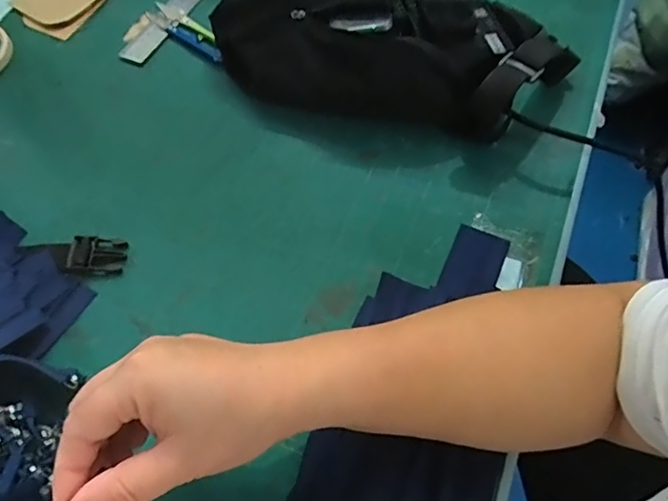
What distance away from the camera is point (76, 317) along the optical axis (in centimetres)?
39.0

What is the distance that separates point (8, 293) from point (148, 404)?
0.718 ft

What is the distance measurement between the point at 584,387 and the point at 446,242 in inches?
5.87

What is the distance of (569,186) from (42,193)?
1.442 ft

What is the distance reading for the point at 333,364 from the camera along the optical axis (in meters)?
0.261

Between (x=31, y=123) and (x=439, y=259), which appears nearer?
(x=439, y=259)

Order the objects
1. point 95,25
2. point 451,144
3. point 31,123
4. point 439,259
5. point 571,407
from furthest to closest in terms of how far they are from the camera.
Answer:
point 95,25, point 31,123, point 451,144, point 439,259, point 571,407

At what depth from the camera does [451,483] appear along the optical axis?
1.014ft

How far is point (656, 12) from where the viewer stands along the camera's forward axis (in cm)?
115.3

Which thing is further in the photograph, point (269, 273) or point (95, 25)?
point (95, 25)

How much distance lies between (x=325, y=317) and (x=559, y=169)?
0.757 feet

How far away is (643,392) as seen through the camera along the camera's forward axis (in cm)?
27.2

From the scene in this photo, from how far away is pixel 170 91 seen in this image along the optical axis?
0.490 meters

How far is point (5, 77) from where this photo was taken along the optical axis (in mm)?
520

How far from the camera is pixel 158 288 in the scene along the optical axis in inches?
15.83

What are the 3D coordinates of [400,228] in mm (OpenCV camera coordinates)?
(52, -17, 411)

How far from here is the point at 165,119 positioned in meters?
0.473

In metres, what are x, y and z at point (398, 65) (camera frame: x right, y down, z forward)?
(0.051, -0.146, 0.414)

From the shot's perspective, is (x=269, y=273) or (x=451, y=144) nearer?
(x=269, y=273)

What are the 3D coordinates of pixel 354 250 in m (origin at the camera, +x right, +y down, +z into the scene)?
(0.016, 0.000, 0.404)

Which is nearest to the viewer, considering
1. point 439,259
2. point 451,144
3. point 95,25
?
point 439,259

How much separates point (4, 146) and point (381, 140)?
0.336 meters

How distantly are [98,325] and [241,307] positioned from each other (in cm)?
10.7
